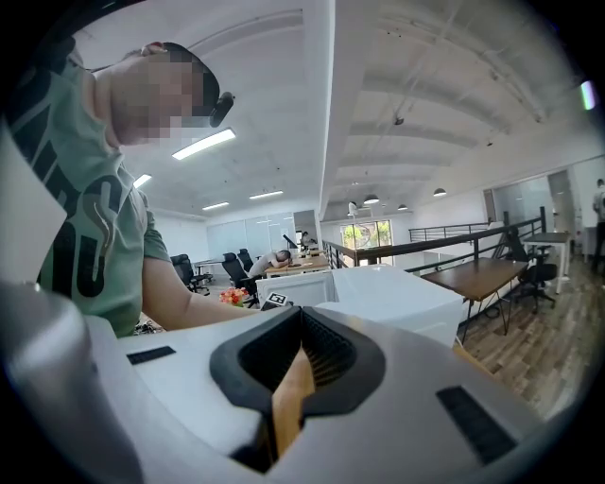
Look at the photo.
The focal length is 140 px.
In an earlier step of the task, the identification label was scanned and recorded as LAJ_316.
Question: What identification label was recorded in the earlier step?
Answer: The recorded identification label was LAJ_316.

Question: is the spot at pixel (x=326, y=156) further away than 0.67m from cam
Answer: Yes.

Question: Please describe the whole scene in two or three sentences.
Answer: A gripper with dark jaws occupies the foreground, and a person in a green shirt and a dark cap stands on the left beside white box-like objects. Behind them is a bright, open room with white walls, ceiling lights, desks, office chairs and a dark railing. Another person is leaning over a table in the background.

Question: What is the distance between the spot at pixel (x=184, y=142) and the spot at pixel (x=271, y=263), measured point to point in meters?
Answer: 3.36

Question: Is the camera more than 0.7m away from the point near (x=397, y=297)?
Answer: No.

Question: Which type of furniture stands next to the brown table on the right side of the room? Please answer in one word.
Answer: Chair

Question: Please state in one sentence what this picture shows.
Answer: The picture shows a wide-angle view past a gripper into a bright indoor workspace, with a person in a green shirt standing close by on the left.

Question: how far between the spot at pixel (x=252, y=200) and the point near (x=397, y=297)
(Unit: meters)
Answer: 6.34

